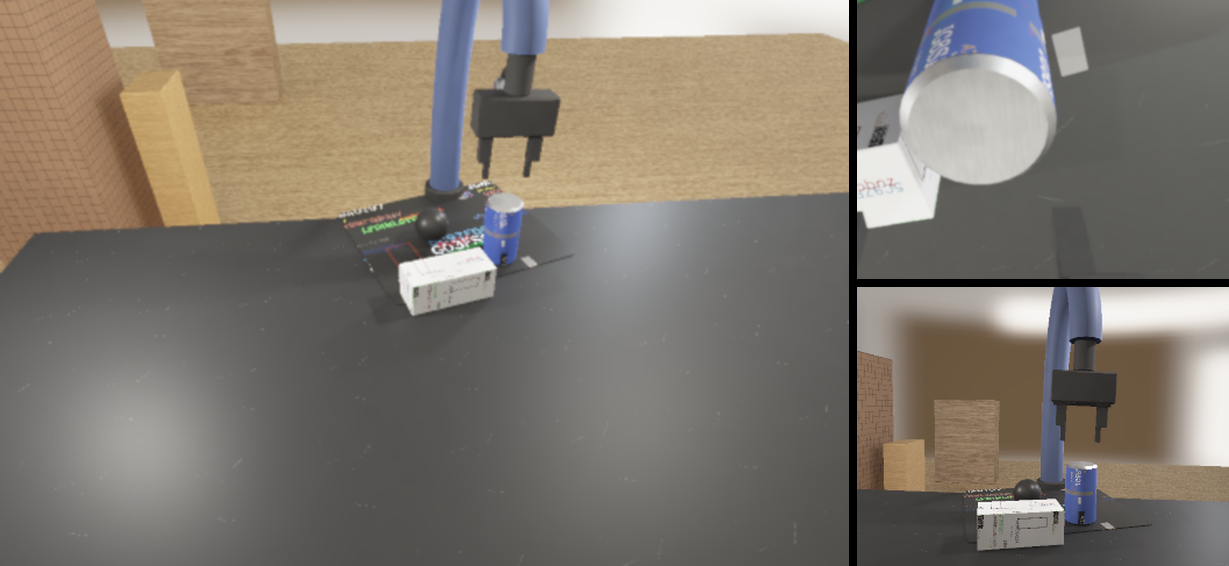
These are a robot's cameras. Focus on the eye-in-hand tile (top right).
### What's the spatial distance between the can located at 981,81 and pixel 1078,102? Report lengths in cm. Roughly is fine.
16

### Give me the depth of pixel 965,242. Report lengths in cm. Roughly is fine.
41

### Of pixel 1078,102 and the can located at 981,81, which sits deeper in the scene?
pixel 1078,102

### distance camera pixel 904,126
Report lengths in cm. Roughly is fine.
18

### distance from camera to pixel 1018,192? Report lengths in cm. Roughly is fine.
37

### How far away does pixel 1006,203 sit from the point where this was shot? Report lengths in cm. Roughly is fine.
38

